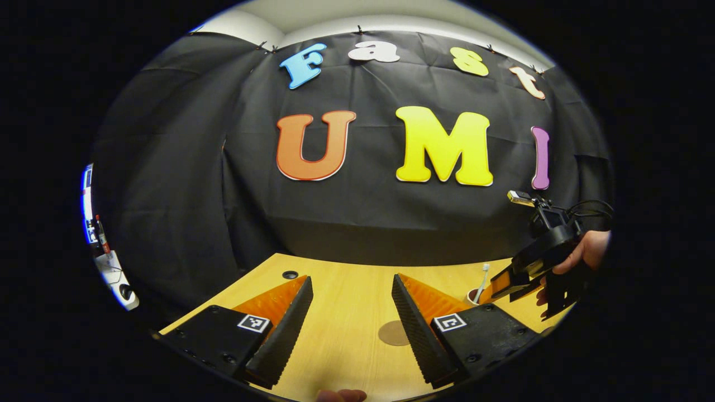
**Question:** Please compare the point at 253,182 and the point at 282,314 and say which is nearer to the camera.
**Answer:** the point at 282,314

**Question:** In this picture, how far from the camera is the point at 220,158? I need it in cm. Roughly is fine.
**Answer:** ~48 cm

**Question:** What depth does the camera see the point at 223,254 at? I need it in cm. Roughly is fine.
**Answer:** ~49 cm

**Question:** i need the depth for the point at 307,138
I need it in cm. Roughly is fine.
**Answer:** ~54 cm

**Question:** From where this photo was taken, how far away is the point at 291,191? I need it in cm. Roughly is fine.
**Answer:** ~53 cm

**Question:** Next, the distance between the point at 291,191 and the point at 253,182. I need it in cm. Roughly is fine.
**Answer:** ~15 cm

